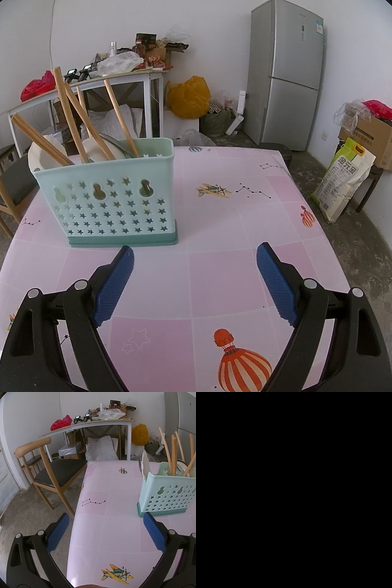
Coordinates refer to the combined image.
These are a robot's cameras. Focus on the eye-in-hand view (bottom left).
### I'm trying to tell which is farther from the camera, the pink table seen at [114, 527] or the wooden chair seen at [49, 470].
The wooden chair, I'd say.

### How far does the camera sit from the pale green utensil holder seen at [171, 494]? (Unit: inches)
6.5 inches.

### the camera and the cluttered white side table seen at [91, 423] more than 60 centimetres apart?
Yes.

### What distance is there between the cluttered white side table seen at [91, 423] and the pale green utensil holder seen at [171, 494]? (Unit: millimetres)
roughly 911 millimetres

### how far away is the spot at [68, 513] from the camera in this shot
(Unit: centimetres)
Approximately 86.6 centimetres.

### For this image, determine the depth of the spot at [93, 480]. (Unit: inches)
It's about 15.5 inches away.

